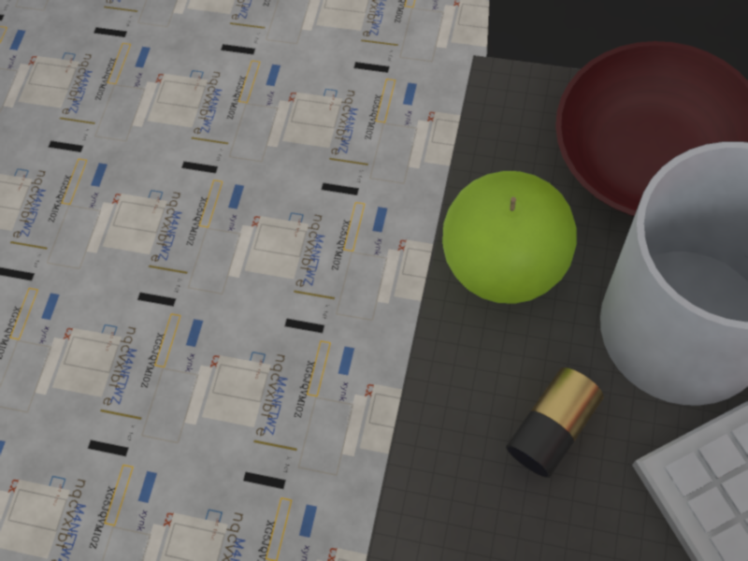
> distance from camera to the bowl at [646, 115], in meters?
0.554 meters
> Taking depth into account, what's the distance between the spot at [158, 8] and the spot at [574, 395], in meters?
1.532 meters
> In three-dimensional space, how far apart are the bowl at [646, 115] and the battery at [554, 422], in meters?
0.200 meters
